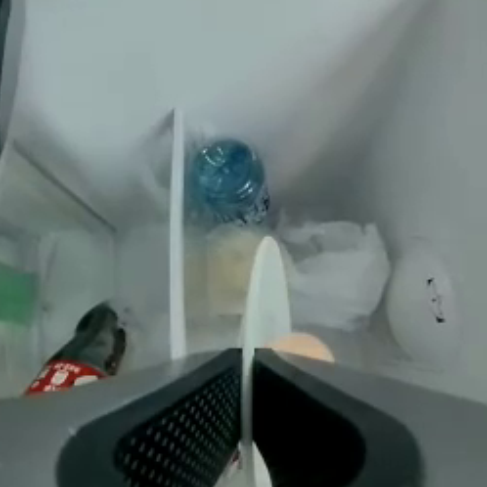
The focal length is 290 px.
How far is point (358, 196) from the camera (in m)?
0.39
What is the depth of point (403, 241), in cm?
27.6
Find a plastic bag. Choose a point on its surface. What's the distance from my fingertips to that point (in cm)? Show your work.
Where the fingertips would meet: pixel (231, 352), depth ≈ 10.7 cm
Plastic bag: pixel (337, 263), depth ≈ 28.1 cm
Forward = object depth − fingertip depth = 28.1 − 10.7 = 17.4 cm
Right of the fingertips ≈ 9.3 cm
Down from the fingertips ≈ -0.4 cm
Distance = √(forward² + right² + down²) = √(17.4² + 9.3² + (-0.4)²) = 19.7 cm
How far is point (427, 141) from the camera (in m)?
0.23
